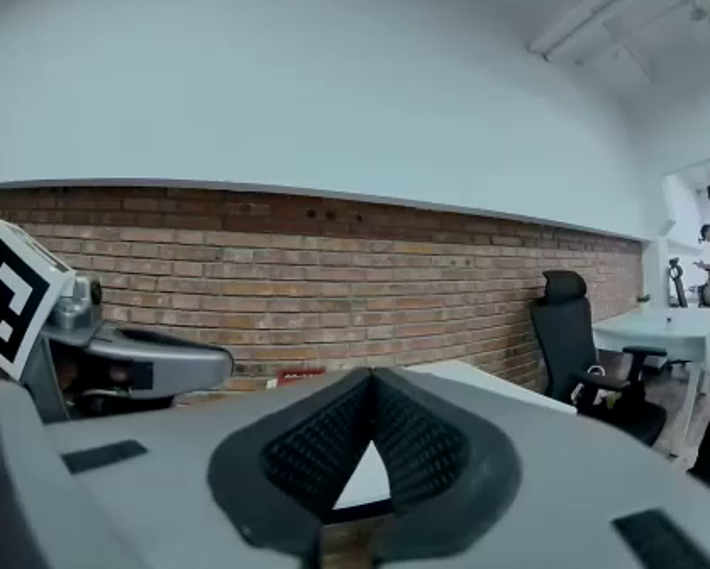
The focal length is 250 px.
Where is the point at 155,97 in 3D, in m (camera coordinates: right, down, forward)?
(-0.741, -0.624, 0.641)

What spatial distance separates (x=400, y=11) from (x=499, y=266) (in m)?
1.43

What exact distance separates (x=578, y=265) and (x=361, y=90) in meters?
1.68

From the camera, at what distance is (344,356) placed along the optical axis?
98.0 centimetres

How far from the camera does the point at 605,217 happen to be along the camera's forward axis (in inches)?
48.95

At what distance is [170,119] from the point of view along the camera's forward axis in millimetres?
666

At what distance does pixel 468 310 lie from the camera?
3.651 feet

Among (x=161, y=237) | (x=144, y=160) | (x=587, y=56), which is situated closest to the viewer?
(x=144, y=160)

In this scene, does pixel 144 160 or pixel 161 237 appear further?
pixel 161 237

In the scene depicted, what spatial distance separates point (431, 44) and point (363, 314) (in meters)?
1.33

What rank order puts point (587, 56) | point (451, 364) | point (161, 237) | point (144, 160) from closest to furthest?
point (144, 160) → point (161, 237) → point (451, 364) → point (587, 56)

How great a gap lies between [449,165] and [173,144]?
1.03 metres

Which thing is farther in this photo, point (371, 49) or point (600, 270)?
point (600, 270)

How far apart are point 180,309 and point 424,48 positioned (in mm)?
1538

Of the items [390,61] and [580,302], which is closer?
[390,61]

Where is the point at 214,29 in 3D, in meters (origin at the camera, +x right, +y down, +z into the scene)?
(-0.604, -0.977, 0.652)

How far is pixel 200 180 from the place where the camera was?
715mm

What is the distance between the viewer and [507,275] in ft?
3.82

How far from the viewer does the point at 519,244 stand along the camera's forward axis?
46.57 inches

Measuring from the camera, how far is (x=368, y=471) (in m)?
0.54

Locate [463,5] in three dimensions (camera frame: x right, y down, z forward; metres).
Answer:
(0.652, -1.704, 0.923)

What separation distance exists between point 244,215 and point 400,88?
0.82 m

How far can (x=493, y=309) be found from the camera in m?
1.15
